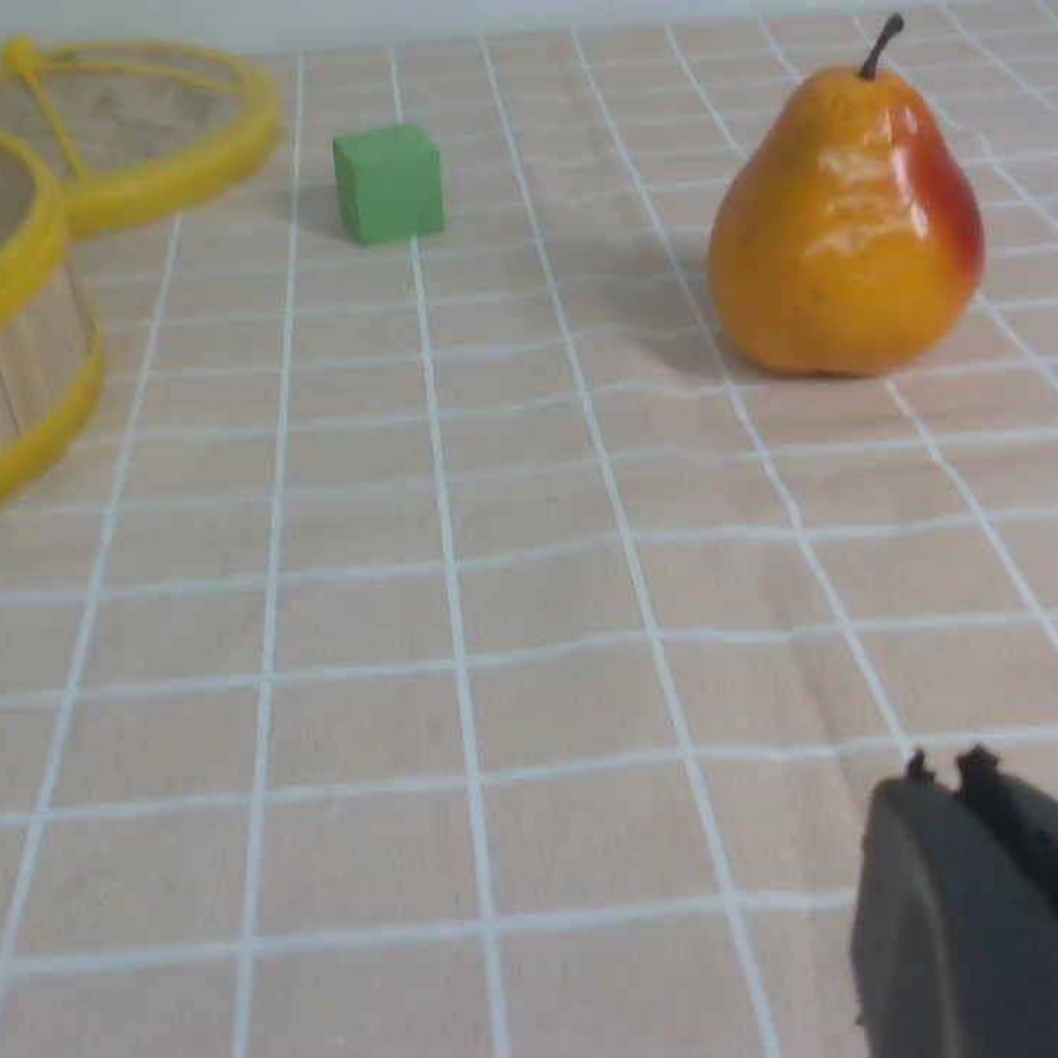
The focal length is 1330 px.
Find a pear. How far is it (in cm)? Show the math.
Location: (844, 234)
Edges: (785, 107), (893, 369)
Size in pixels = √((893 − 785)² + (369 − 107)²) = 283 px
Actual size ≈ 8.7 cm
Distance = focal length × actual size ÷ size in pixels = 1330 × 8.7 ÷ 283 = 40.9 cm
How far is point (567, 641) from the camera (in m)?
0.337
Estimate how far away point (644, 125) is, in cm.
61.9
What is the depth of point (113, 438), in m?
0.434
